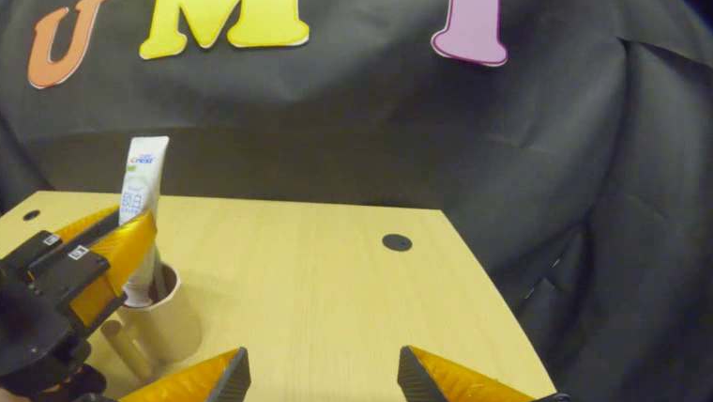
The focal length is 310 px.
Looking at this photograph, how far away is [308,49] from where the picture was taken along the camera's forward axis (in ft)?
1.48

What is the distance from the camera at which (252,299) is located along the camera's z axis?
330 millimetres

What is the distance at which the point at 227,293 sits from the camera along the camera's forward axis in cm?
33.2

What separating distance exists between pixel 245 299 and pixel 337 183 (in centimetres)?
31.8

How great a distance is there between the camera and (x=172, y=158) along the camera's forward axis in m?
0.51

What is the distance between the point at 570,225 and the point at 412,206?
0.43 metres

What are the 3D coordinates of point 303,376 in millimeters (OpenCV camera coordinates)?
(-47, 190, 240)

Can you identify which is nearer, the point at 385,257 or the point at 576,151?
the point at 385,257

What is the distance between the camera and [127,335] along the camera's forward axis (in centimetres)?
17.7

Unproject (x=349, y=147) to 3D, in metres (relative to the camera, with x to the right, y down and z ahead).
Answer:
(-0.011, -0.110, 0.539)

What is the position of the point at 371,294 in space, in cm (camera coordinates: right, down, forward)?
(2.2, 13.5, 36.8)

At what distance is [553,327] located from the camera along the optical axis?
59.0cm

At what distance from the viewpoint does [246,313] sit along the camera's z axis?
307mm

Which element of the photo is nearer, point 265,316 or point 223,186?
point 265,316

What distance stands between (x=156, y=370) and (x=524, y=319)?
2.821 ft

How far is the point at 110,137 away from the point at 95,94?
129 millimetres

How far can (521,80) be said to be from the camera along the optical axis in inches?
18.42

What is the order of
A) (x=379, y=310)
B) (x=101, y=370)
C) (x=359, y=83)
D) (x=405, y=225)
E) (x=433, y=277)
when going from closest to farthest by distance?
(x=101, y=370) < (x=379, y=310) < (x=433, y=277) < (x=359, y=83) < (x=405, y=225)

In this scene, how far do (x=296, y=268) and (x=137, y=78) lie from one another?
52.9 cm

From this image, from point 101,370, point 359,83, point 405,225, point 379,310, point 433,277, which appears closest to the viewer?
point 101,370

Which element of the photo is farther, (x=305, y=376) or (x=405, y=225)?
(x=405, y=225)

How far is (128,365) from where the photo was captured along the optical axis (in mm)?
175

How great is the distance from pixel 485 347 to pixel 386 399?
142 mm
